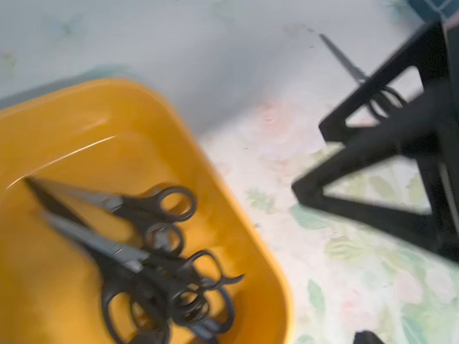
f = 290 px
I need to center on the scissors at x=154, y=221. Shift left or right?
Answer:
left
Distance from the jaw tips to the scissors at x=154, y=221 along the approach axis, in mm? Just the number.
Answer:
138
